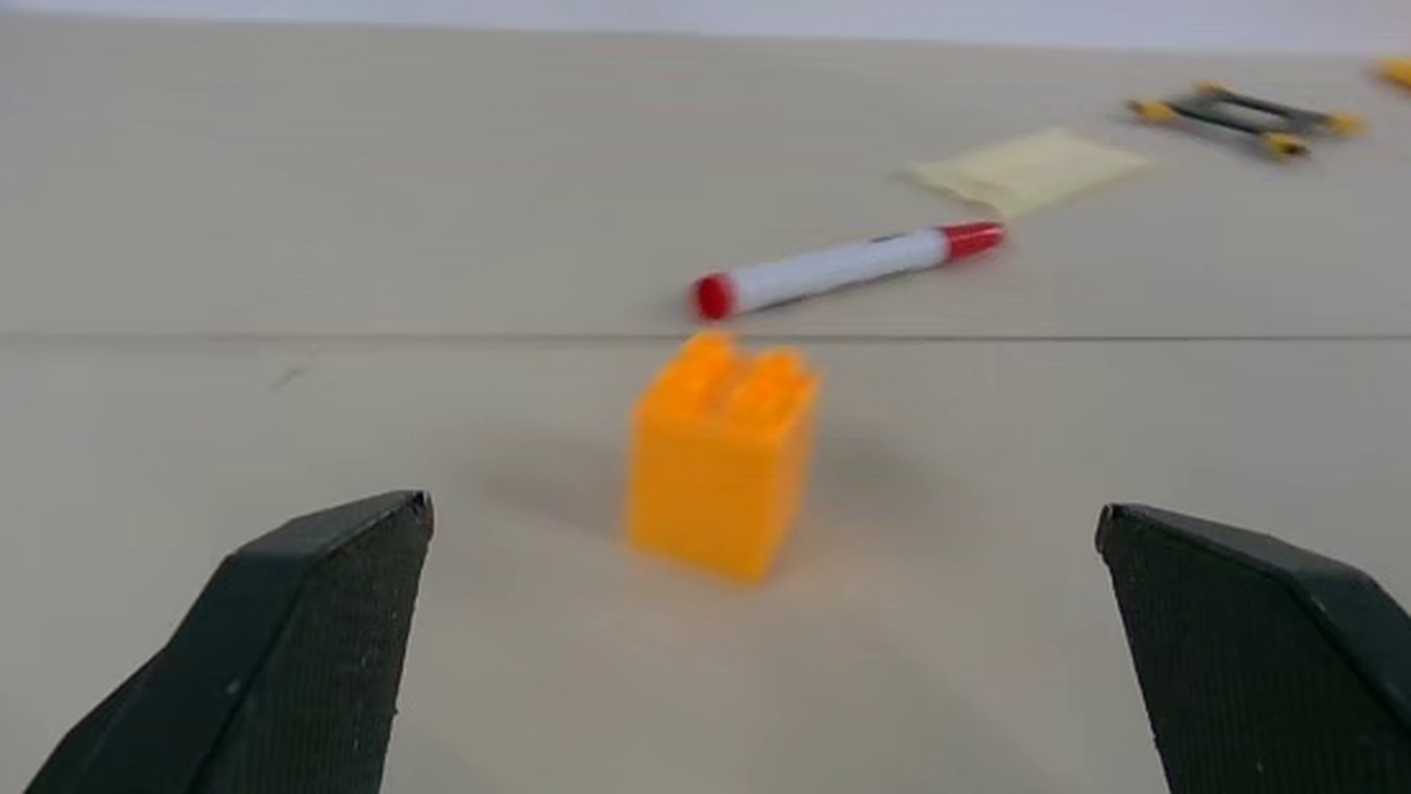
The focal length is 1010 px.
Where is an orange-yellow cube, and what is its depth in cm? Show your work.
Position in the image: (725, 460)
Opposite edges: (691, 567), (741, 348)
Size in pixels = √((741 − 691)² + (567 − 348)²) = 225 px
Physical size ≈ 4.8 cm
Distance from the camera = focal length × physical size ÷ size in pixels = 1010 × 4.8 ÷ 225 = 21.5 cm
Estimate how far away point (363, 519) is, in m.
0.09
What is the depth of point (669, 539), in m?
0.21
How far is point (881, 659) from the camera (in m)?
0.19
